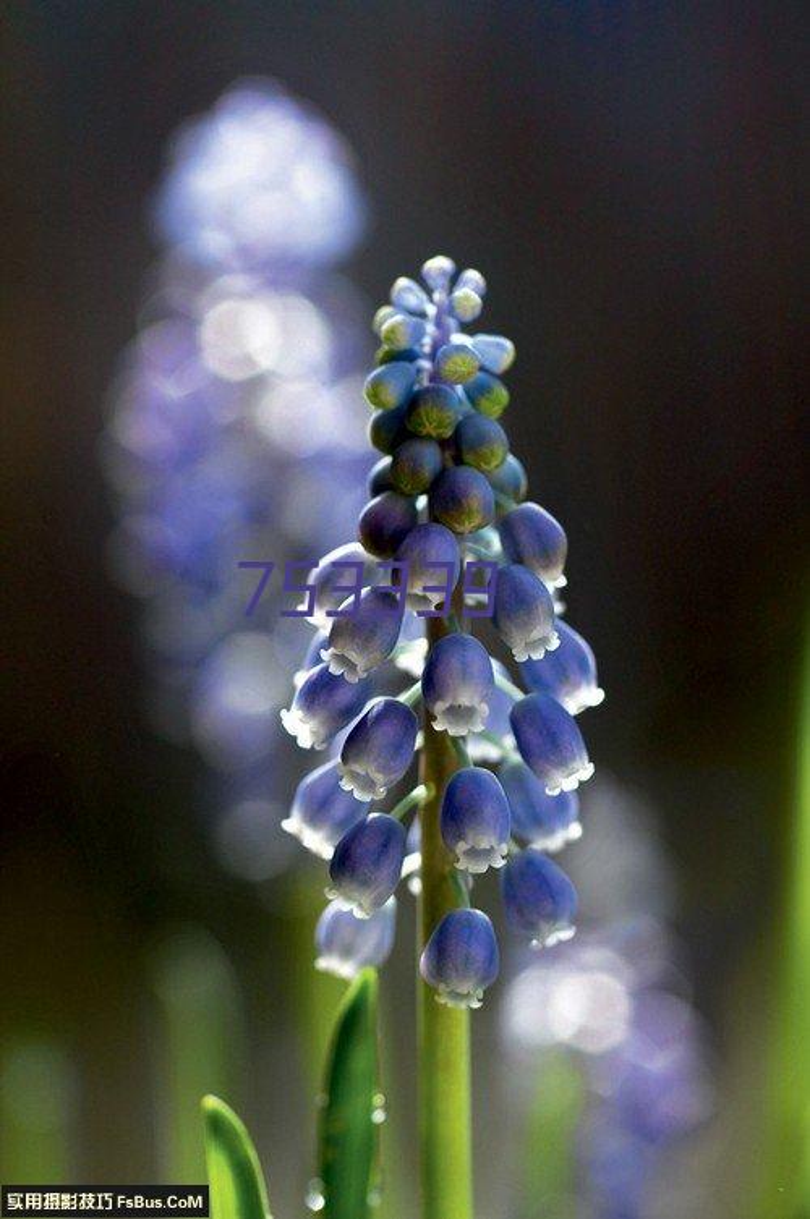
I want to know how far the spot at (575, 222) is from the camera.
approx. 24.9 centimeters
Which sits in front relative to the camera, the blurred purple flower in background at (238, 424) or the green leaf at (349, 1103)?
the green leaf
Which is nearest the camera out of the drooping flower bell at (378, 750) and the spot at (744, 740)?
the drooping flower bell at (378, 750)
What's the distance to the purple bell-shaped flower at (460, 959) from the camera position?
approx. 11.2 centimeters
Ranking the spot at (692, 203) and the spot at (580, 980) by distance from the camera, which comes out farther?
the spot at (692, 203)
